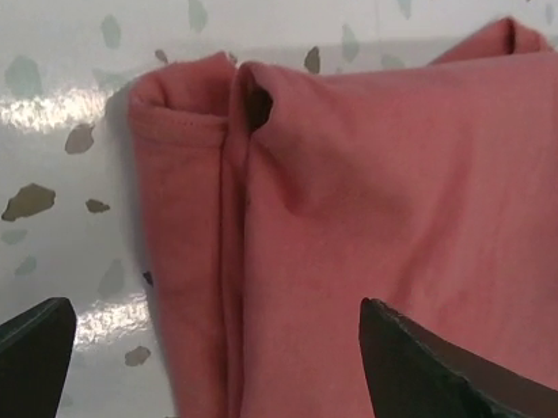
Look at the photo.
Comparing the point at (485, 49) and the point at (412, 291), the more distant object is the point at (485, 49).
Along the camera's viewing axis, the point at (12, 272) is 181 millimeters out.
The z-distance from the camera to the point at (144, 228) is 199 millimeters.
Relative to the camera, the point at (543, 382) sits at a depth of 293 millimeters.
The point at (416, 394) appears at a camera distance of 101 millimeters.
The distance between the lens and the point at (394, 204) is 213 millimeters.
